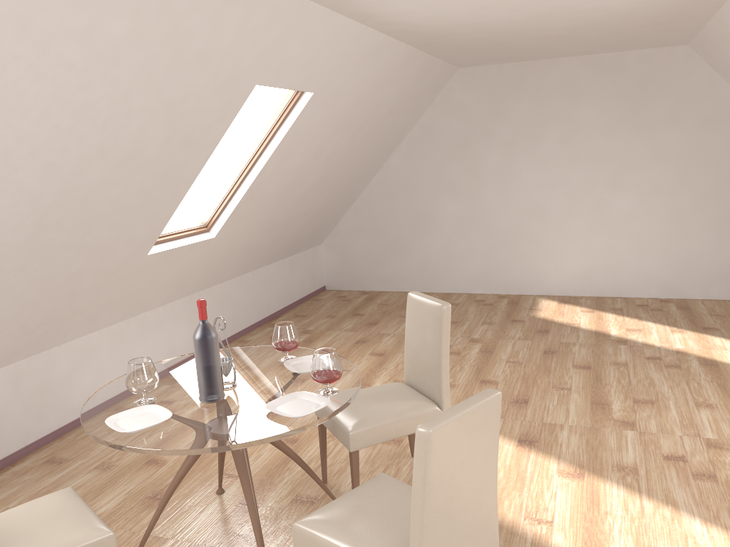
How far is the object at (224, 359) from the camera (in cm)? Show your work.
Edge pixels: (219, 316), (231, 389)
True size: about 32.8 cm
Size in the image = sqrt((231 - 219)^2 + (389 - 316)^2) = 74 px
Focal length: about 630 px
Distance = focal length * true size / size in the image = 630 * 32.8 / 74 = 279.2 cm
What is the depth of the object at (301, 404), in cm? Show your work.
Edge pixels: (266, 407), (330, 400)
True size: about 25.7 cm
Size in the image = sqrt((330 - 266)^2 + (407 - 400)^2) = 64 px
Distance = focal length * true size / size in the image = 630 * 25.7 / 64 = 253.0 cm
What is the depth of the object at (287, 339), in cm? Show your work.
Edge pixels: (283, 321), (283, 362)
True size: about 20.1 cm
Size in the image = 362 - 321 = 41 px
Distance = focal length * true size / size in the image = 630 * 20.1 / 41 = 308.9 cm
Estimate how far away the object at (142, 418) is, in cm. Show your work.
Edge pixels: (110, 427), (167, 409)
True size: about 23.6 cm
Size in the image = sqrt((167 - 110)^2 + (427 - 409)^2) = 60 px
Distance = focal length * true size / size in the image = 630 * 23.6 / 60 = 247.8 cm
